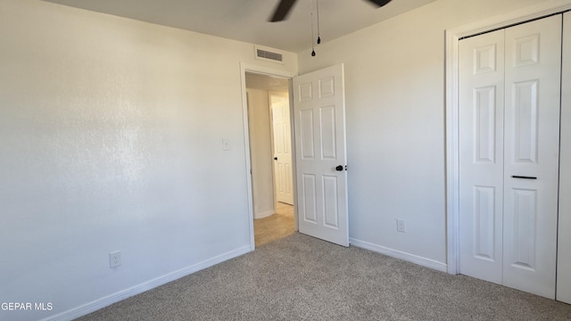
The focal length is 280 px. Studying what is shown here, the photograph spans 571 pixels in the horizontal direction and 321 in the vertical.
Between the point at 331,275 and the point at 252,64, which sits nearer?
the point at 331,275

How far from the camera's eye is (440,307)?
76.9 inches

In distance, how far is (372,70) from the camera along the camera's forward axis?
2.80 meters

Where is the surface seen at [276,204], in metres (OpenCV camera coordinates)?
(-0.16, 0.77, 4.81)

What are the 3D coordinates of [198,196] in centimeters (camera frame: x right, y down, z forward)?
(-86, 36, 273)

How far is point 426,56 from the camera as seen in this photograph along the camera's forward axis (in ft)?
7.93

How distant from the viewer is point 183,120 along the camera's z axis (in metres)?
2.62

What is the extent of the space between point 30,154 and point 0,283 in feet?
2.84

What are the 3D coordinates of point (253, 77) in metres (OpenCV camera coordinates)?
(-0.42, -1.12, 3.71)

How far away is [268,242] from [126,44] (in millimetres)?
2489

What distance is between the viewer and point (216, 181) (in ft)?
9.36

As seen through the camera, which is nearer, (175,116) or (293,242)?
(175,116)

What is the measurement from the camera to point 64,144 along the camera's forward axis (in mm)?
2031

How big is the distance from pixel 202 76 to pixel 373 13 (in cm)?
169

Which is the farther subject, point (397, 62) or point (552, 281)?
point (397, 62)

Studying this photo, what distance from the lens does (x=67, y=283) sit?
6.73 feet

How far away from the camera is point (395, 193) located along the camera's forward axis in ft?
8.98

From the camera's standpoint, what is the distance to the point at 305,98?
334cm

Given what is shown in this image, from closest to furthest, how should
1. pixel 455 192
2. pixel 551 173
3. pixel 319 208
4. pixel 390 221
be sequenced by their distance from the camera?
pixel 551 173
pixel 455 192
pixel 390 221
pixel 319 208

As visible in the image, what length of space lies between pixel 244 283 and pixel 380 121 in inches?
78.7

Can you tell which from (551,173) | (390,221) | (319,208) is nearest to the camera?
(551,173)

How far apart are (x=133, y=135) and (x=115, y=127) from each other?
0.47 ft

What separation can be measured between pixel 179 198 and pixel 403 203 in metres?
2.14
